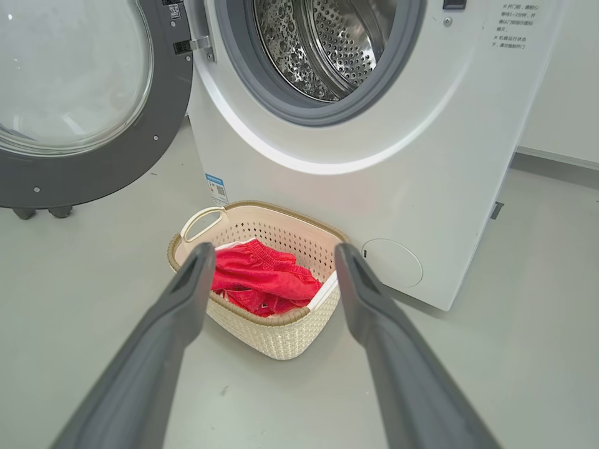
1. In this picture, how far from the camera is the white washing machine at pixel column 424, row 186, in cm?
43.9 cm or so.
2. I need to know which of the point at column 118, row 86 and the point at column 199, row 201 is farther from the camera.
It would be the point at column 199, row 201.
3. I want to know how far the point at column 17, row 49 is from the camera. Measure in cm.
It's about 31.7 cm away.
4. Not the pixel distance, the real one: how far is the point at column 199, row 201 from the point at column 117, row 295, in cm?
Best guess: 37.5 cm.
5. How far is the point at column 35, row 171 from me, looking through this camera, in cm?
Around 38.2 cm.
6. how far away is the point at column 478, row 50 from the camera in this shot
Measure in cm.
I'd estimate 33.2 cm.
